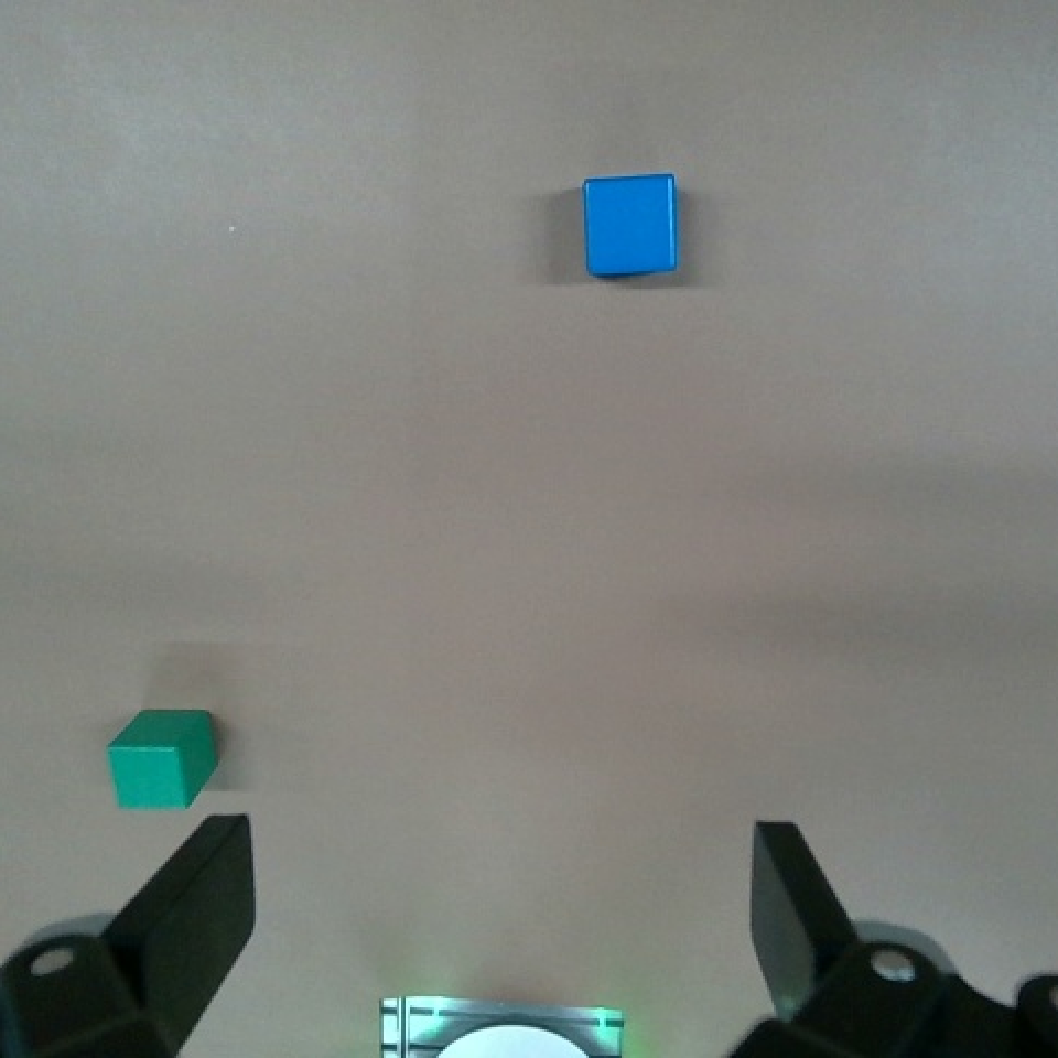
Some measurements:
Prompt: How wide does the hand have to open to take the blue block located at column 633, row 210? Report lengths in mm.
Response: About 50 mm.

